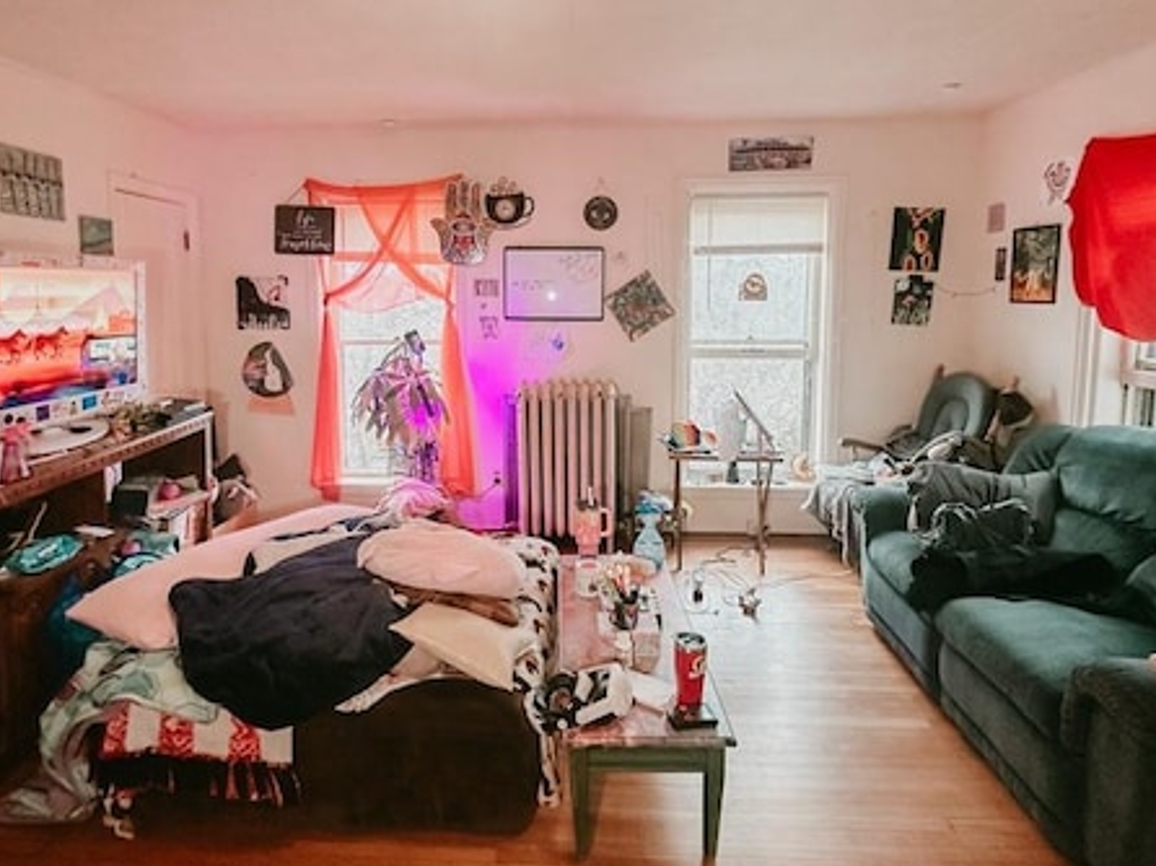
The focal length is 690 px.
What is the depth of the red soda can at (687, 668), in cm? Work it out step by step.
Opposite edges: (689, 632), (689, 713)
Real size ≈ 21.5 cm
Size in pixels = 713 − 632 = 81 px
Distance from the camera = focal length × real size ÷ size in pixels = 690 × 21.5 ÷ 81 = 183.1 cm
